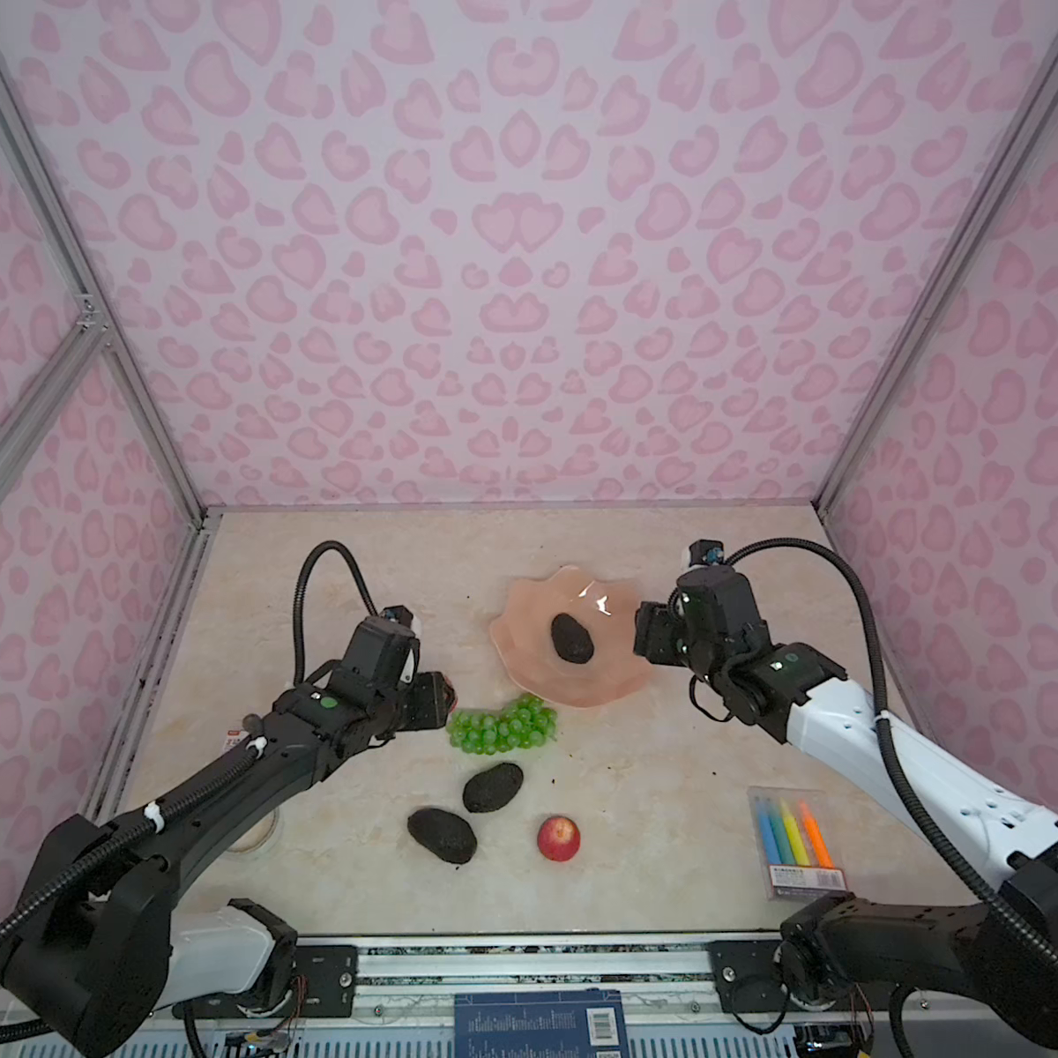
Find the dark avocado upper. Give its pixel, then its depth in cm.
(488, 789), 84.9 cm
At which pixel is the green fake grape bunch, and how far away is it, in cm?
(525, 720), 91.1 cm
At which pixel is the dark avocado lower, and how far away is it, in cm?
(448, 837), 80.7 cm
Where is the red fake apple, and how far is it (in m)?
(558, 838), 0.812 m
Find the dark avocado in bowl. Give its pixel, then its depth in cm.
(569, 637), 99.9 cm
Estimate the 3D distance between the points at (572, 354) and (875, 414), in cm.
51.4
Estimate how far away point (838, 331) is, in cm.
100.4
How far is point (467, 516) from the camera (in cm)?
122.5
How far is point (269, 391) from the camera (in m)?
1.079
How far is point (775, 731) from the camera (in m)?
0.583
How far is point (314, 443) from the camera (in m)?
1.160
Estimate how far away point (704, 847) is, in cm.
84.7
